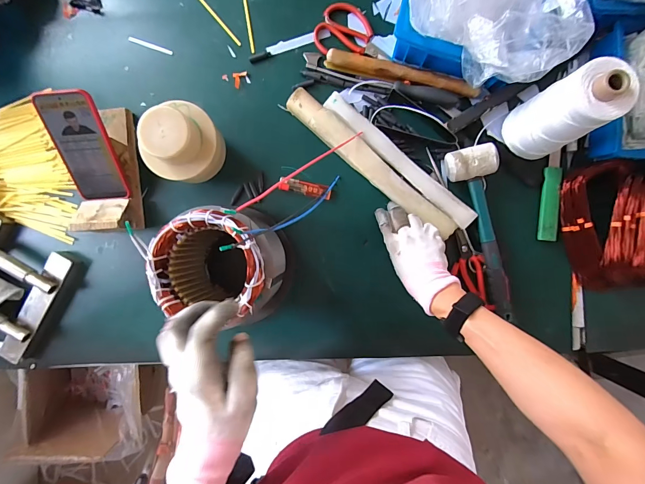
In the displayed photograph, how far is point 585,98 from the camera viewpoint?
37.9 centimetres

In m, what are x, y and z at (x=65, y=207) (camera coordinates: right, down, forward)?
(-0.439, -0.058, 0.562)

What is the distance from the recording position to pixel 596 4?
0.437m

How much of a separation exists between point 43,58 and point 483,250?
81.2 centimetres

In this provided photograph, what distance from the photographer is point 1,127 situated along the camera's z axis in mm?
565

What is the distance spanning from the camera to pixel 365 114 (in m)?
0.542

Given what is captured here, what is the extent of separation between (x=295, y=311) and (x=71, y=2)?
648 millimetres

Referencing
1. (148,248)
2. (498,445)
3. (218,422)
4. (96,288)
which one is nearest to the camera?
(218,422)

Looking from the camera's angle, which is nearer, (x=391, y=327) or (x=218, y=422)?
(x=218, y=422)

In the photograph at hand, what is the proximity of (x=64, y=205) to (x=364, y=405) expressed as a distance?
583 mm

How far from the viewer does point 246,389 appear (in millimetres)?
271

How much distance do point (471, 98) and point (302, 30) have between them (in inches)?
12.13

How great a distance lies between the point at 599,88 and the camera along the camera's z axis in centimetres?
37.0

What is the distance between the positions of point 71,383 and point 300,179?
1.184 m

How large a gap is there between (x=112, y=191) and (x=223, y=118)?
21.4 centimetres

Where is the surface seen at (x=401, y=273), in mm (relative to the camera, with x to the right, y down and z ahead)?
(112, 45, 465)

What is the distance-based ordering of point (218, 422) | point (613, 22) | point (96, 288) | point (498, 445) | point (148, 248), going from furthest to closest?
point (498, 445), point (96, 288), point (613, 22), point (148, 248), point (218, 422)

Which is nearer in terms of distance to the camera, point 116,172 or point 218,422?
point 218,422

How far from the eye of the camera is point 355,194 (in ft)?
1.802

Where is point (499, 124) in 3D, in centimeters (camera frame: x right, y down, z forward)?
(28.0, -18.6, 52.2)

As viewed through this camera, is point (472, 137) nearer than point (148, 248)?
No

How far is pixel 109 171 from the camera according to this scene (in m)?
0.508

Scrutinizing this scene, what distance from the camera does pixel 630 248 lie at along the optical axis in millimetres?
476
